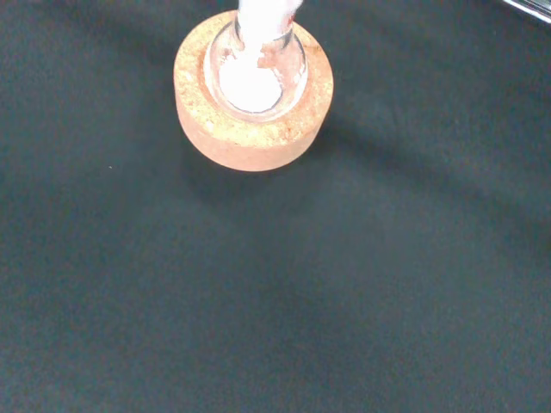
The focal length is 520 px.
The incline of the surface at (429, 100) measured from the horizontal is 0°.
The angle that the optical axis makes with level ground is 69°.
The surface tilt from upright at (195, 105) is 87°.
